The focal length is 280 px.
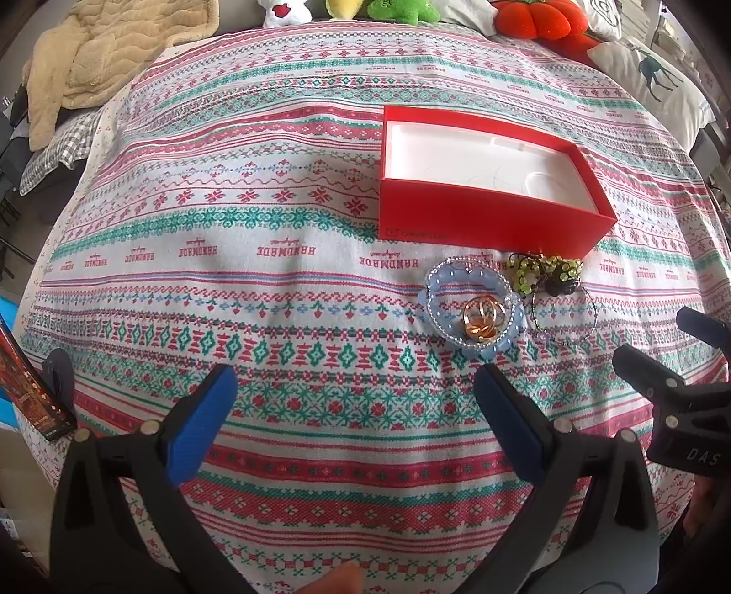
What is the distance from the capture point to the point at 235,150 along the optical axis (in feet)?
0.750

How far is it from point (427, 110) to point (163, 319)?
0.831 feet

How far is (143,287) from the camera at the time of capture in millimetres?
178

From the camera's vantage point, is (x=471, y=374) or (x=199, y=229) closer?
(x=471, y=374)

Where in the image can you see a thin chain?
[567, 341]

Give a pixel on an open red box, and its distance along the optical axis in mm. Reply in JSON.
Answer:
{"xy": [484, 224], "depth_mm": 169}

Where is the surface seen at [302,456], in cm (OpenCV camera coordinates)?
(-2.7, 8.8, 12.7)

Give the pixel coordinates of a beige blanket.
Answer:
(100, 50)

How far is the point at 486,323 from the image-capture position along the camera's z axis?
0.166 meters

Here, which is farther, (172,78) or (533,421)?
(172,78)

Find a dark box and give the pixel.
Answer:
(32, 379)

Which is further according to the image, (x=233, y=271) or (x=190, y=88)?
(x=190, y=88)

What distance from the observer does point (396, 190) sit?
154mm

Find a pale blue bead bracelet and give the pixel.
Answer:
(514, 327)

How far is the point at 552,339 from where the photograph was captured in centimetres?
15.8

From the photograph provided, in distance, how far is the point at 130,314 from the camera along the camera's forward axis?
16.8 cm

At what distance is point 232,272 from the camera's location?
179 millimetres

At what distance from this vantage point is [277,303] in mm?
174

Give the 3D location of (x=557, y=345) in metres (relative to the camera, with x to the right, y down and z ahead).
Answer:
(0.143, 0.040, 0.156)

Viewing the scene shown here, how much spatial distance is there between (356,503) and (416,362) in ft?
0.296

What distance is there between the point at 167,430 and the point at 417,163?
203 millimetres

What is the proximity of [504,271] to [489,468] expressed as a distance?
0.447ft
